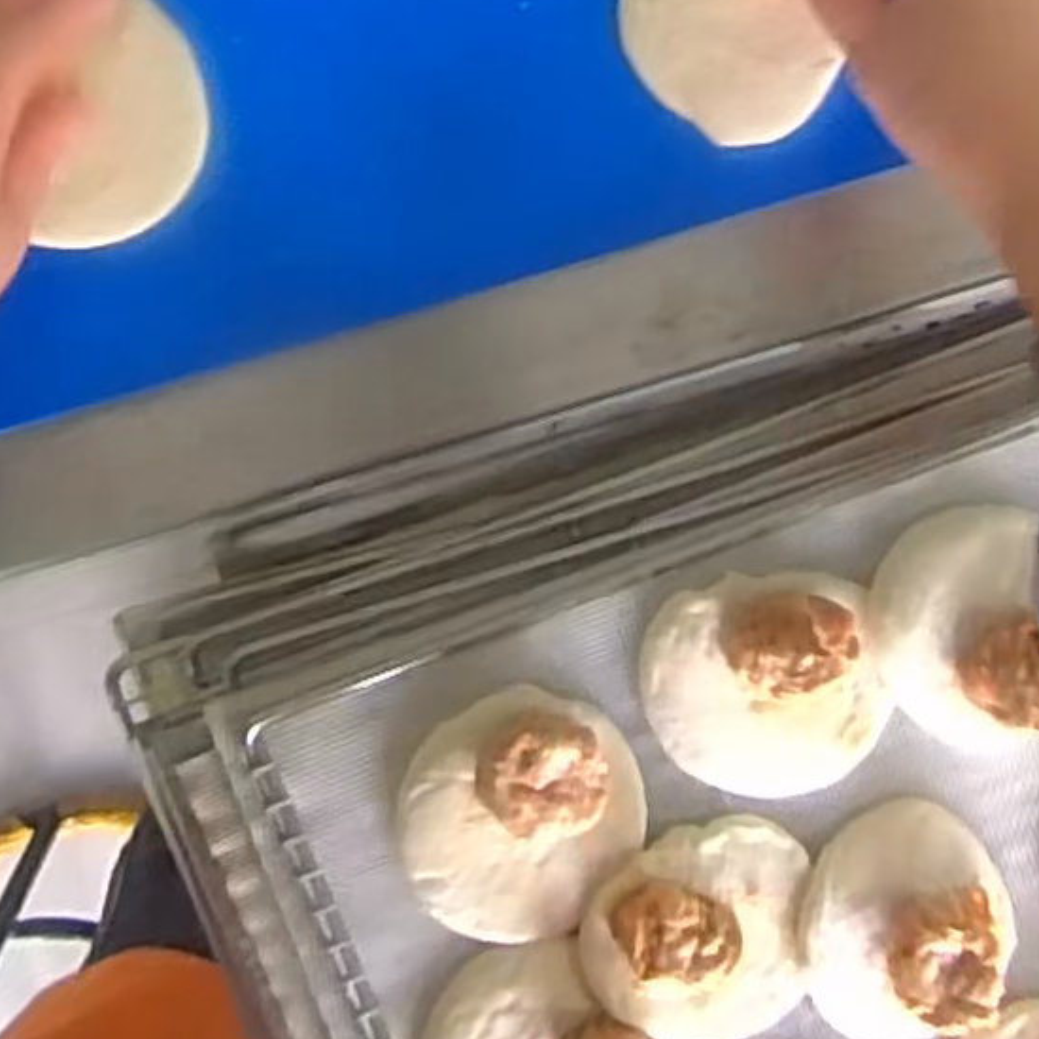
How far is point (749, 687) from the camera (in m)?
0.397
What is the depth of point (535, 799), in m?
0.393
